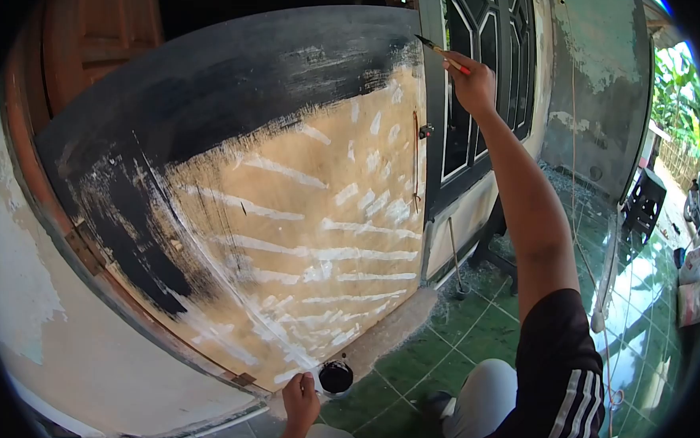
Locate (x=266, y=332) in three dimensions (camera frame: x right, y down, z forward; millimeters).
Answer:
(-232, 317, 603)

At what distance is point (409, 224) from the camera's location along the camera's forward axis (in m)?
0.783

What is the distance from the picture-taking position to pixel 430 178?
2.563 feet

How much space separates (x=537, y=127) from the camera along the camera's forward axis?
1.510 m

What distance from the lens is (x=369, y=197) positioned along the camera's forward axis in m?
0.604

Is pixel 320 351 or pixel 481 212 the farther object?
pixel 481 212

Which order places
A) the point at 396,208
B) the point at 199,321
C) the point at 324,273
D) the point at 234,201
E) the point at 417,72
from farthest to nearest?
the point at 396,208 → the point at 324,273 → the point at 417,72 → the point at 199,321 → the point at 234,201

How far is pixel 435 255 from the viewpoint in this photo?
1.041 meters

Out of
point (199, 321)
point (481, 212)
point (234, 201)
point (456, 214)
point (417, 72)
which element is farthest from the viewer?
point (481, 212)

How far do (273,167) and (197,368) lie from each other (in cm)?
59.3

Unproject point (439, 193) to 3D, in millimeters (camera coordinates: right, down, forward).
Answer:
(324, -93, 847)

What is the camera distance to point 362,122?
1.577ft

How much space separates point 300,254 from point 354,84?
38.1 cm

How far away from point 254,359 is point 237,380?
129 millimetres

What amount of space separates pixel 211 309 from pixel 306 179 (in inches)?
14.07

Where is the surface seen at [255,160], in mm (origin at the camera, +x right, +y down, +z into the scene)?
(-158, -98, 382)

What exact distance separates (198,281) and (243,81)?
372mm

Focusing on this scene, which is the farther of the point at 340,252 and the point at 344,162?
the point at 340,252

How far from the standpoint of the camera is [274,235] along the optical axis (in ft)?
1.569

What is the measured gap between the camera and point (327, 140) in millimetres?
450

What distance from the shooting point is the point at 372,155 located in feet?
1.782

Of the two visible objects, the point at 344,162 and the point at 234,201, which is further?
the point at 344,162

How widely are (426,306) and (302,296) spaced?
70.8cm
